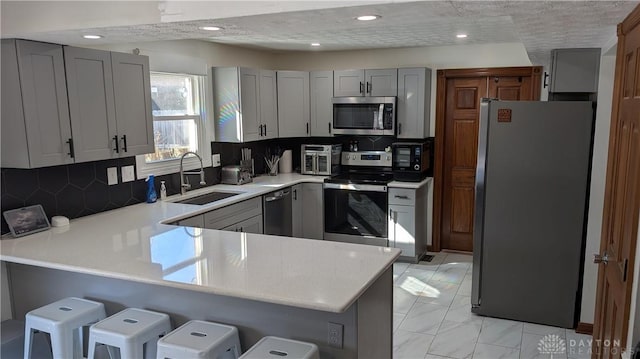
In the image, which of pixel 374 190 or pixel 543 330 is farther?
pixel 374 190

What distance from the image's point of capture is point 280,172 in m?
5.68

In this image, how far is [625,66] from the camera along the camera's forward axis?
2.12 m

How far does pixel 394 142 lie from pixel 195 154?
89.7 inches

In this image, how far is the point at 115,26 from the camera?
2.33m

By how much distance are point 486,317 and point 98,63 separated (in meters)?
3.33

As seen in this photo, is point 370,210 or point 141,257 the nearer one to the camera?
point 141,257

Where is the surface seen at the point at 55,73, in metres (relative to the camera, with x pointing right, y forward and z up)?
(-1.54, 2.80, 0.62)

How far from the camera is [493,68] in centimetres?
493

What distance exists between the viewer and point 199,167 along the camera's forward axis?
452 centimetres

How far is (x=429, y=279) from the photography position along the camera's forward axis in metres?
4.58

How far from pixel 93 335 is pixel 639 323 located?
7.39 feet

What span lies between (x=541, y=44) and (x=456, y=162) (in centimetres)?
236

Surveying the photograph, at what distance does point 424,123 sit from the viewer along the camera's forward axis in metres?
5.07

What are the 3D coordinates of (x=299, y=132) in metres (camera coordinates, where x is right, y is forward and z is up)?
(-0.23, 5.49, 0.54)

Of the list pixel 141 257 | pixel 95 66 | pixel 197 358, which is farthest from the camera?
pixel 95 66

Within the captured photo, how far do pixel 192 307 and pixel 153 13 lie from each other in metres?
1.45

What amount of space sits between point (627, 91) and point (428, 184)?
3.24 meters

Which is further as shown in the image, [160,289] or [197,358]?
[160,289]

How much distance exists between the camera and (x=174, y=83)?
4.32 m

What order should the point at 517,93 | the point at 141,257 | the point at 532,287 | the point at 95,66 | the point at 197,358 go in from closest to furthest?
1. the point at 197,358
2. the point at 141,257
3. the point at 95,66
4. the point at 532,287
5. the point at 517,93

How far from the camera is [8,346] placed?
2.70m

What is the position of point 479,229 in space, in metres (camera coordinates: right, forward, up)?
(1.23, 3.71, -0.38)
